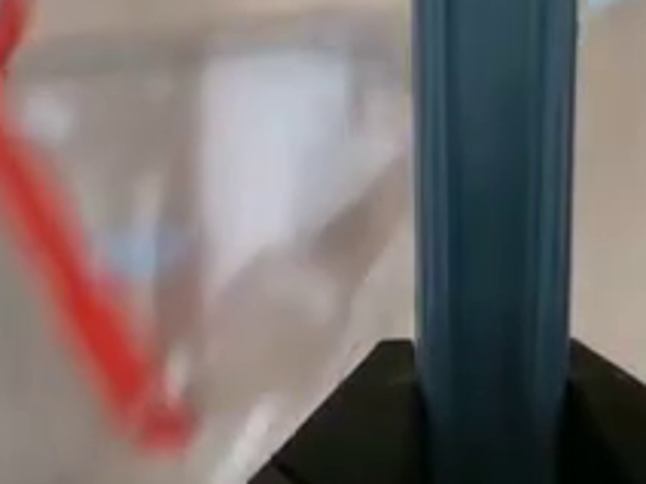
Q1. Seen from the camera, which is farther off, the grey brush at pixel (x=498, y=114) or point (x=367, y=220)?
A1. point (x=367, y=220)

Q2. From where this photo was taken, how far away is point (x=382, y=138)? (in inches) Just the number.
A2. 12.2

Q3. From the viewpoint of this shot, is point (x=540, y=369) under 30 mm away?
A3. no

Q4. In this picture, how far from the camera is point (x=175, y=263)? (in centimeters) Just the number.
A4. 32.8

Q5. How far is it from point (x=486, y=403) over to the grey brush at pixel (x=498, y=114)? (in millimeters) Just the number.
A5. 24

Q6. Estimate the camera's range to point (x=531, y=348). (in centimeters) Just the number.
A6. 8.0

